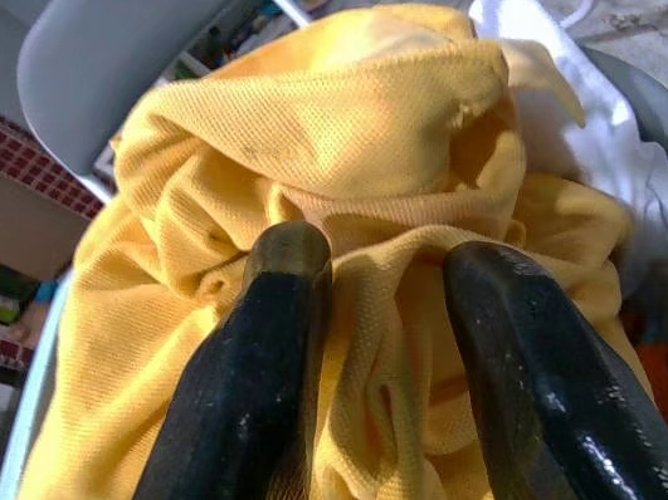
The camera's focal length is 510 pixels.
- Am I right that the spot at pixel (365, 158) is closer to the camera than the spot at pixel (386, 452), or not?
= No
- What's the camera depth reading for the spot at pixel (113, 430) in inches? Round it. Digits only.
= 5
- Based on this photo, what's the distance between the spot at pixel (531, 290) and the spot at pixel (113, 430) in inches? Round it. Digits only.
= 4
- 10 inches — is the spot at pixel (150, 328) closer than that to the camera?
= Yes
